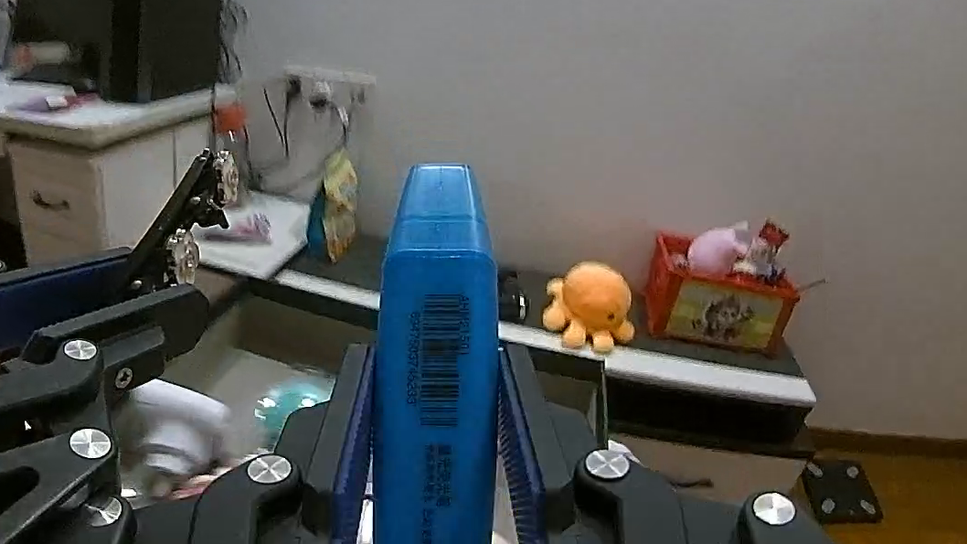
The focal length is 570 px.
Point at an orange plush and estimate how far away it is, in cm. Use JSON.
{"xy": [592, 298], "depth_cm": 104.6}
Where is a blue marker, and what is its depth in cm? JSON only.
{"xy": [435, 422], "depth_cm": 10.1}
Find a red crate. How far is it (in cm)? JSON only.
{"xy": [719, 311], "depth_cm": 107.2}
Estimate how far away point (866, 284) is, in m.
1.17
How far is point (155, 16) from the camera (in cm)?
105.5
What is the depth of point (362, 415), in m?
0.09
